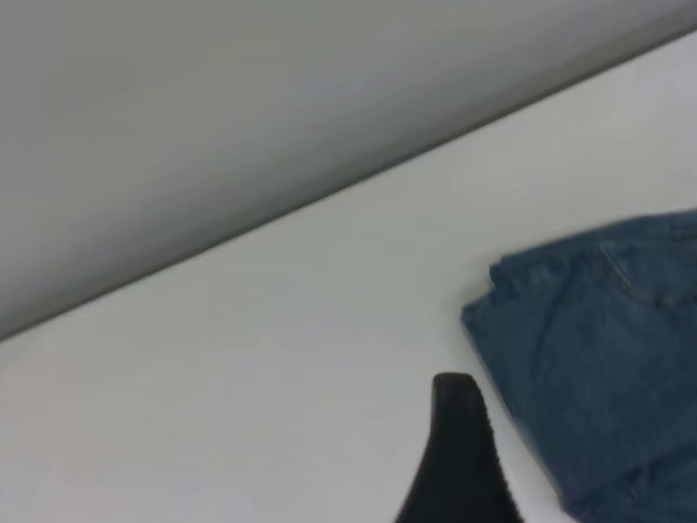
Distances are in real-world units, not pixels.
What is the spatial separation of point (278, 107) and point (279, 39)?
0.086 meters

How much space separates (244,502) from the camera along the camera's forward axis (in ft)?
2.013

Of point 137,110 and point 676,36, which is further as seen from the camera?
point 676,36

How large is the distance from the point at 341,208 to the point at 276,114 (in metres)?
0.121

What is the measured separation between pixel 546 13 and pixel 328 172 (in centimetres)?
28.6

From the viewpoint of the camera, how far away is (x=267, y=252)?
28.50 inches

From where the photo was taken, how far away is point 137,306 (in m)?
0.721

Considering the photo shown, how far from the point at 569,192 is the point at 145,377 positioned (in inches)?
18.20

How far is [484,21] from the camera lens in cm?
68.9

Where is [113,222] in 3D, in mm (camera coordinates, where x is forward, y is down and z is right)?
(712, -40, -242)

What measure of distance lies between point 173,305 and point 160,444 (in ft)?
0.466

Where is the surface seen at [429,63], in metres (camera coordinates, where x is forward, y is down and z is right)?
(0.707, -0.204, 0.083)

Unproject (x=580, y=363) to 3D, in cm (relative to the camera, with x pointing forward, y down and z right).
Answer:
(56.7, 8.5, 19.2)

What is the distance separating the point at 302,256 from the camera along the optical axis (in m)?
0.714

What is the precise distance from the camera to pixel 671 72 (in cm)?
73.1

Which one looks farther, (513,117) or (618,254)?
(513,117)

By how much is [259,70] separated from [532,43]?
317 millimetres

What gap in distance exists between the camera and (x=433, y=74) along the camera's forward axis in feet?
2.383

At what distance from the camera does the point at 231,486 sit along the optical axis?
2.039 feet

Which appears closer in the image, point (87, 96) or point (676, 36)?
point (87, 96)

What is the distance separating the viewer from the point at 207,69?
590 mm
